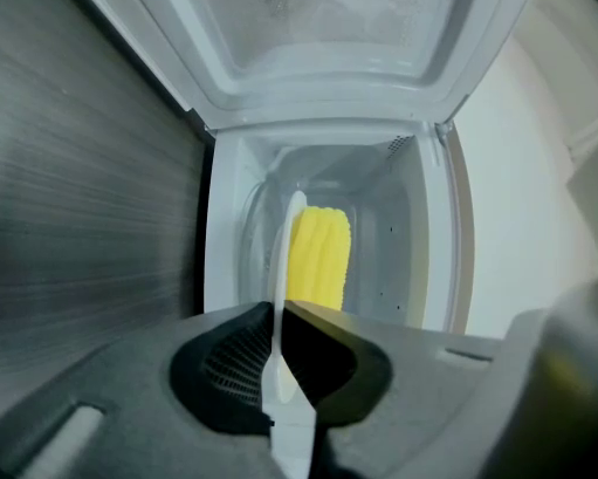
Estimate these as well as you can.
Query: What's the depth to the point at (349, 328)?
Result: 73 mm
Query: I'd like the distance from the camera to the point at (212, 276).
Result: 153 mm
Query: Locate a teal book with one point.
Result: I can't tell, because I don't see any teal book.
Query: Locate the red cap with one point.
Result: I can't answer that: there isn't a red cap in the photo.
